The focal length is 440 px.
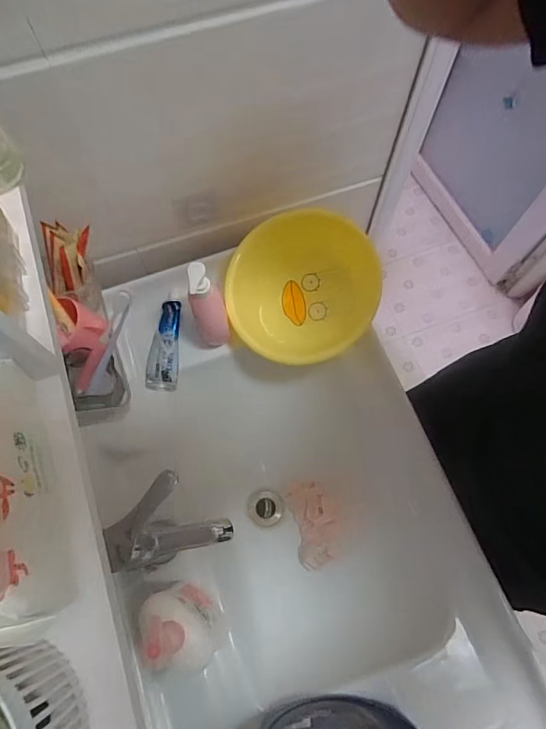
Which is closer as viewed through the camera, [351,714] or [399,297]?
[351,714]

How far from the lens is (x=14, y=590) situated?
0.202 meters

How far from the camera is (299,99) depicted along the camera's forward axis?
0.569 metres

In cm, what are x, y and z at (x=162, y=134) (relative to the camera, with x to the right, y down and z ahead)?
(-13.6, -28.0, 55.2)

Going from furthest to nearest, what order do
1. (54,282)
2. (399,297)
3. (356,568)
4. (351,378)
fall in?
(399,297) → (351,378) → (356,568) → (54,282)

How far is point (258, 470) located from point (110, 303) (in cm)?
36.4

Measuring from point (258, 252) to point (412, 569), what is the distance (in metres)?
0.535

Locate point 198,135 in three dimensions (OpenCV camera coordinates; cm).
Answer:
(-9.4, -28.7, 57.0)

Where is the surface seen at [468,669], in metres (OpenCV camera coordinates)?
(0.251, 0.391, 0.556)

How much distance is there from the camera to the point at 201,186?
2.085ft

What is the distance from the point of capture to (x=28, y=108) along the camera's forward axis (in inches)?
18.27

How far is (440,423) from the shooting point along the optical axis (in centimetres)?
60.2

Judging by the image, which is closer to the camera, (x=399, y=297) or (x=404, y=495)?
(x=404, y=495)

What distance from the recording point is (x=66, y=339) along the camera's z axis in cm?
58.4

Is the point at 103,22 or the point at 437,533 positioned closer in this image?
the point at 103,22

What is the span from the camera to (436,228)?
165.9 cm

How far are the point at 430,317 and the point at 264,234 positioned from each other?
104.0 cm

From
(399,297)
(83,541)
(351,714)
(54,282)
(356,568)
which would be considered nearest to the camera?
(83,541)

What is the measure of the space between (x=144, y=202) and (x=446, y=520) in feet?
2.130

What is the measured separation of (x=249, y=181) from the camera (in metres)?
0.652

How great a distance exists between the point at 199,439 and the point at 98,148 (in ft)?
1.369

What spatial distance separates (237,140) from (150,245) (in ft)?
0.702

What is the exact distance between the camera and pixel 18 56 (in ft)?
1.371
